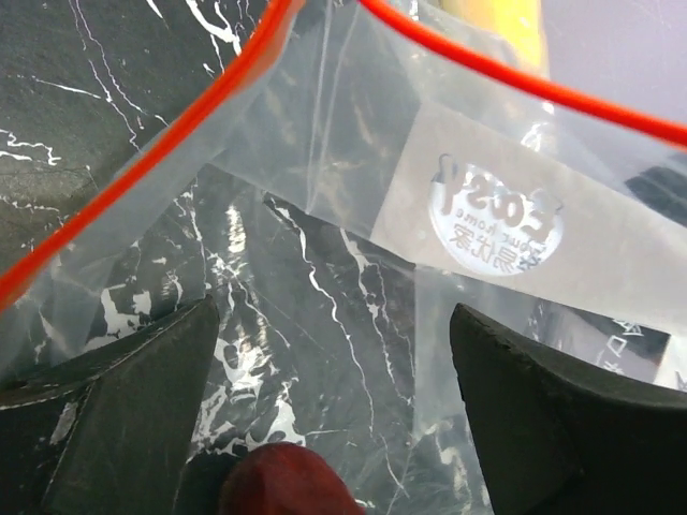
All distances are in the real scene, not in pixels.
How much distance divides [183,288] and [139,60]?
0.081 metres

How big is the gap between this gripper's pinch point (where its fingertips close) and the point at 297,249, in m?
0.057

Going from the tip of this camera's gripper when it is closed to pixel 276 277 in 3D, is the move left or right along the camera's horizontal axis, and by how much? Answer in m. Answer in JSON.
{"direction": "left", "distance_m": 0.024}

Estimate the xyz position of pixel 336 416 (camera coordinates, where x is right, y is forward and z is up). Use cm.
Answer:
(0.0, 20.8, -7.8)

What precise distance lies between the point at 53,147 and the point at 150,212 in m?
0.033

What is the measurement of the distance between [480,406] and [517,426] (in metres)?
0.024

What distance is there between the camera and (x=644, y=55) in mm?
475

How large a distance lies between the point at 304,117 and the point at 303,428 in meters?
0.148

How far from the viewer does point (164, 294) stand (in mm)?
144

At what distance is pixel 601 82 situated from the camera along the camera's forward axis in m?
0.504

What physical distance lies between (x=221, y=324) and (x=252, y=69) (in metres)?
0.113

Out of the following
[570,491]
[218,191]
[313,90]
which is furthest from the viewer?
[313,90]

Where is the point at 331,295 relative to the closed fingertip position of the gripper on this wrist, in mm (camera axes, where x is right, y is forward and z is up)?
(-1, 65, 1)

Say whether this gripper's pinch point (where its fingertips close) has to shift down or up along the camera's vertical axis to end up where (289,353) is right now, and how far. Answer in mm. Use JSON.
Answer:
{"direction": "down", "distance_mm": 23}

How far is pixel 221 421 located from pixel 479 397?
3.70 inches

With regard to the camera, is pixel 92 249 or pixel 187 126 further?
pixel 187 126

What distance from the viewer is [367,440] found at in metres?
0.227

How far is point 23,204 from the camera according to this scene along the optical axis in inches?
4.48

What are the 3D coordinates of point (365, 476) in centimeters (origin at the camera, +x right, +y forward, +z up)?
(1.6, 22.2, -11.5)

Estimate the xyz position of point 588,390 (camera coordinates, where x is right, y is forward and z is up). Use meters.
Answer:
(0.044, 0.073, -0.023)

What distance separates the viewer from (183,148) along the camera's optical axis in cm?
15.5

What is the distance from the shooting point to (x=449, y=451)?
0.302m

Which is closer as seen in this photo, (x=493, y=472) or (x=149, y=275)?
(x=493, y=472)

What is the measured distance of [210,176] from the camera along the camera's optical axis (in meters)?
0.163

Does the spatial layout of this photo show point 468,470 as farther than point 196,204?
Yes

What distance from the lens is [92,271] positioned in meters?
0.126

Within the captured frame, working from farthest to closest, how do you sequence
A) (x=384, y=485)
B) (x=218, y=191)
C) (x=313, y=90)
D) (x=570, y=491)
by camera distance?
(x=384, y=485), (x=313, y=90), (x=218, y=191), (x=570, y=491)
